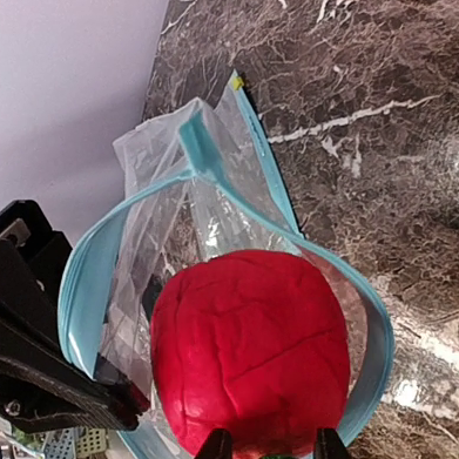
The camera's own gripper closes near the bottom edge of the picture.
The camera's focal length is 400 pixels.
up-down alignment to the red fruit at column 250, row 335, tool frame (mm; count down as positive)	-22
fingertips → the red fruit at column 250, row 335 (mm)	30
